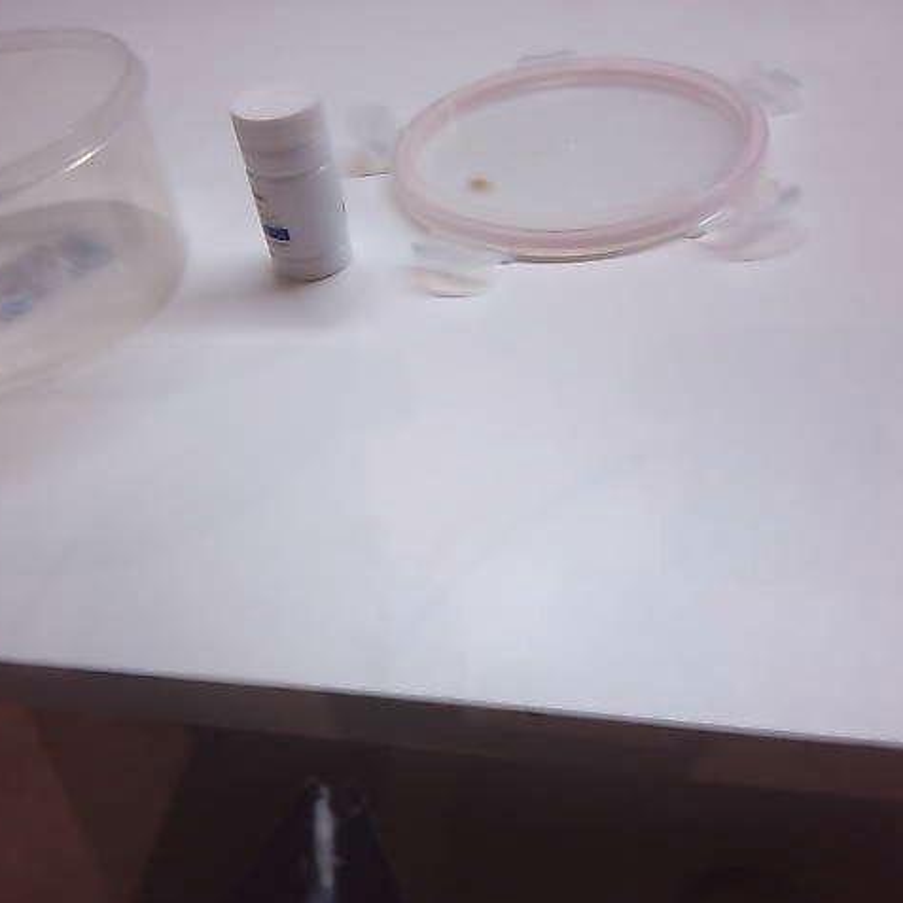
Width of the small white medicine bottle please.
Approximately 3.2 cm.
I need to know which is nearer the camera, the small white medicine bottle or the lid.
The small white medicine bottle.
